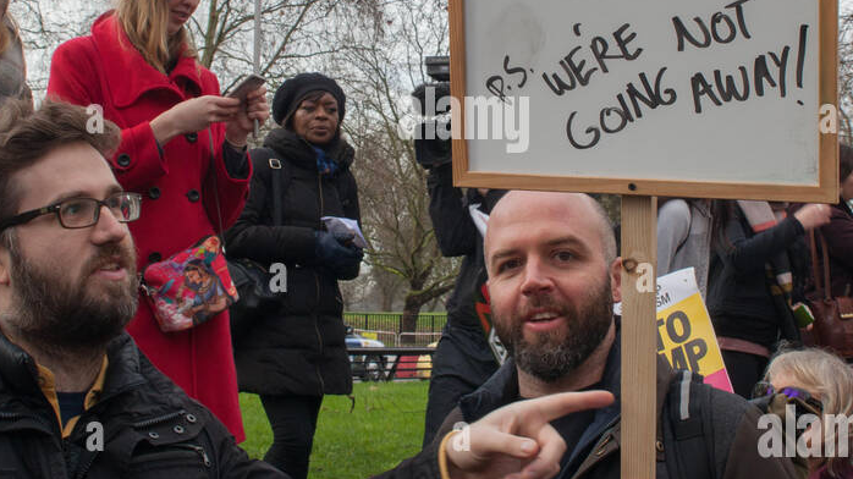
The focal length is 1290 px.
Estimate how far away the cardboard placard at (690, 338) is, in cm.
344.5
